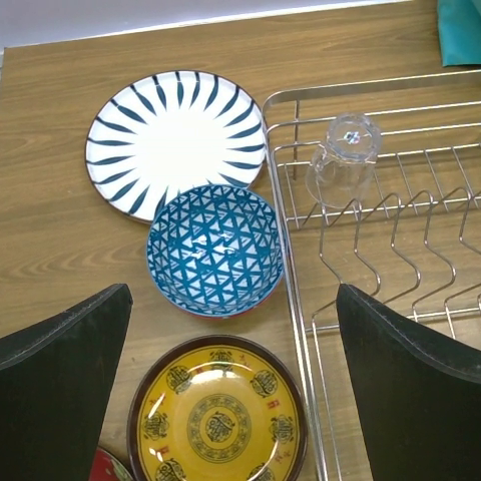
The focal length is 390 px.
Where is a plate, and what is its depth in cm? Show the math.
Location: (218, 416)
Endpoints: (131, 408), (302, 408)
Size in pixels = 302 − 131 = 171 px
Physical size ≈ 14.7 cm
Distance = focal length × physical size / size in pixels = 390 × 14.7 / 171 = 33.5 cm
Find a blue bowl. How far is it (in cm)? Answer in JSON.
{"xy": [213, 253], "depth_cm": 37.6}
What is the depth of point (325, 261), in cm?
39.6
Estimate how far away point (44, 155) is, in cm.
45.1
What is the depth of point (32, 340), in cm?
9.1
